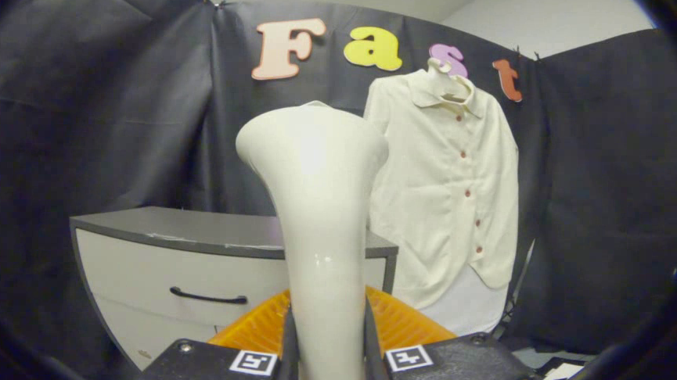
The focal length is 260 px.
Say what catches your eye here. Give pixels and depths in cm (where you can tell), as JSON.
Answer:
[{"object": "grey-topped white drawer cabinet", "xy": [178, 263], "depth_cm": 27.6}, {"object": "cream button-up shirt", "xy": [452, 184], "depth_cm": 51.1}, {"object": "hanger", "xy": [448, 78]}, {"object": "garment steamer", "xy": [318, 214], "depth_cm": 11.0}]

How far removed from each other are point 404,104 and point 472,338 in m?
0.545

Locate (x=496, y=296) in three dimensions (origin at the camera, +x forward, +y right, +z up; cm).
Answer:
(49.0, 38.8, -30.5)

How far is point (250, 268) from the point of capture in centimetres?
29.3

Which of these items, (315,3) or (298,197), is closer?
(298,197)

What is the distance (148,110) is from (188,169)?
0.775 ft

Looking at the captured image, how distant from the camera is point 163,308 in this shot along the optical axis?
0.272 metres

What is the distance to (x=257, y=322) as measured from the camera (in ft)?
0.319

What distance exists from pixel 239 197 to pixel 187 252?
0.539 meters

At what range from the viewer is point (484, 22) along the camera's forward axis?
150.1 cm

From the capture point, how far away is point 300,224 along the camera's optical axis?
11.1cm

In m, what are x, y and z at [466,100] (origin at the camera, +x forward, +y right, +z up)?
(0.545, 0.322, 0.250)

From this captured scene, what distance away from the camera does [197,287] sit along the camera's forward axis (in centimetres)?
28.2

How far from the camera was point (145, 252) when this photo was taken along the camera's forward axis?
267 millimetres

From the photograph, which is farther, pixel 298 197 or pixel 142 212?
pixel 142 212

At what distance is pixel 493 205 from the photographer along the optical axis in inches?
20.80

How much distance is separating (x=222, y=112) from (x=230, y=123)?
5.0cm

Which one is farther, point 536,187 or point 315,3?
point 536,187
